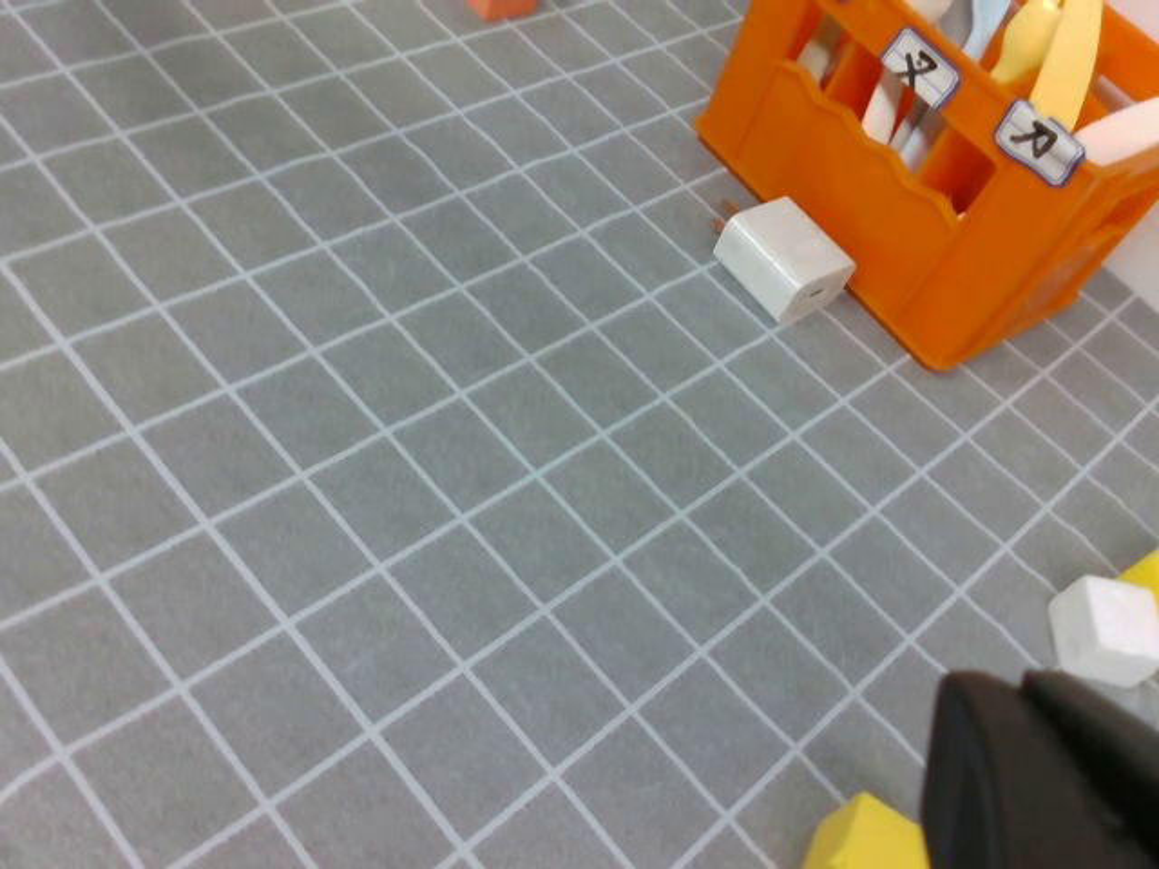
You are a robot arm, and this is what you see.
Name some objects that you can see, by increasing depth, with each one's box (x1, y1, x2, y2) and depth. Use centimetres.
white cube: [1049, 576, 1159, 688]; 43.8 cm
yellow block: [1119, 550, 1159, 599]; 46.3 cm
white plastic utensil: [1076, 98, 1159, 165]; 47.4 cm
yellow spoon: [991, 0, 1061, 83]; 49.7 cm
orange utensil holder: [697, 0, 1159, 369]; 50.1 cm
white plastic utensil: [891, 0, 1009, 168]; 50.4 cm
white cube: [714, 197, 855, 324]; 51.6 cm
white plastic utensil: [862, 0, 951, 143]; 51.8 cm
white plastic utensil: [797, 16, 842, 83]; 53.6 cm

